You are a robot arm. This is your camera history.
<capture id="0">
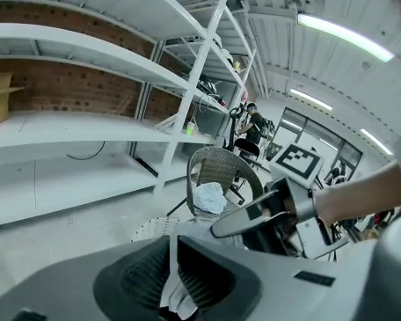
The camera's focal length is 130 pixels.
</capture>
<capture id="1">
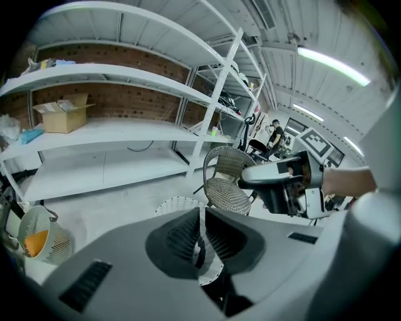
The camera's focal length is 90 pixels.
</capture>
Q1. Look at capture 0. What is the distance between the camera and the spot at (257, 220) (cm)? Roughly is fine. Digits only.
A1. 16

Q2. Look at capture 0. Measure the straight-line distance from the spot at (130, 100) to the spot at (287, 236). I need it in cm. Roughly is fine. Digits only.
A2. 154

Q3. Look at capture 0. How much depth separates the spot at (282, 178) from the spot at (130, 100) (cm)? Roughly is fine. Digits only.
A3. 104

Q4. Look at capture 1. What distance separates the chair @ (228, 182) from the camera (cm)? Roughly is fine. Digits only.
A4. 89

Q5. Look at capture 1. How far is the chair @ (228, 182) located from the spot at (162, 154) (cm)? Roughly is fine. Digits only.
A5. 95

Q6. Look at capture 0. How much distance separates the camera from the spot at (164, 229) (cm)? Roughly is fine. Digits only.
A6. 52

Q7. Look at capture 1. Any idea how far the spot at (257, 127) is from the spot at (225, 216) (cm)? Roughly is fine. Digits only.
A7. 432

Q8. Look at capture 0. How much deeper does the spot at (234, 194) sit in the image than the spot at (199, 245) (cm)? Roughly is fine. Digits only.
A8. 193

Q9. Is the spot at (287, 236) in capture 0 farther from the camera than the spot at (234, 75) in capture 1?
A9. No.

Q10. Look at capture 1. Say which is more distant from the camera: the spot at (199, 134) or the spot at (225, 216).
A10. spot at (199, 134)

